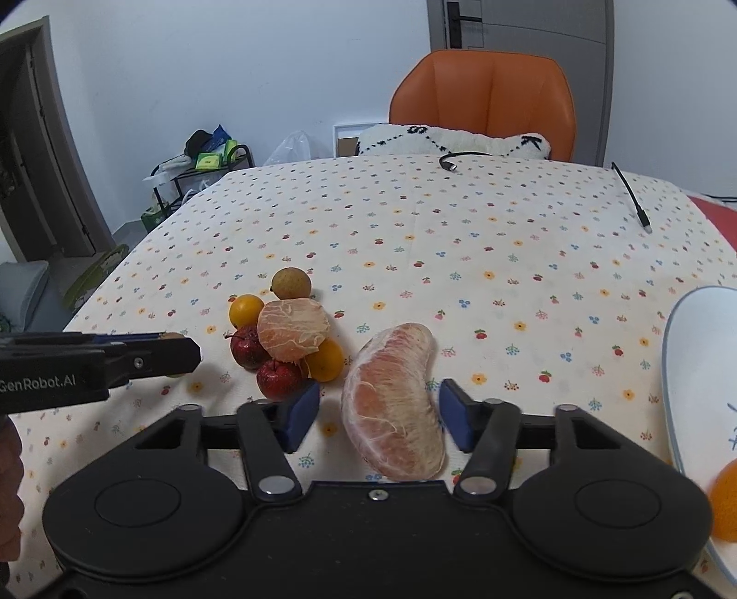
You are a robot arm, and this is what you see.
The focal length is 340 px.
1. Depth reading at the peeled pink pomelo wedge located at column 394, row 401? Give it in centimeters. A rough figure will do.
15
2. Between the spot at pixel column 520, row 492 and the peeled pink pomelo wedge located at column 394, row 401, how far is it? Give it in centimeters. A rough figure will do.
10
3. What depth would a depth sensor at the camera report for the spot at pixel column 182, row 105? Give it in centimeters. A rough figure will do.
151
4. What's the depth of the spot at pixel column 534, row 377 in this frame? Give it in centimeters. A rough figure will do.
17
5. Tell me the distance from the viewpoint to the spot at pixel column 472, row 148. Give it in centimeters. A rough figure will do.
71
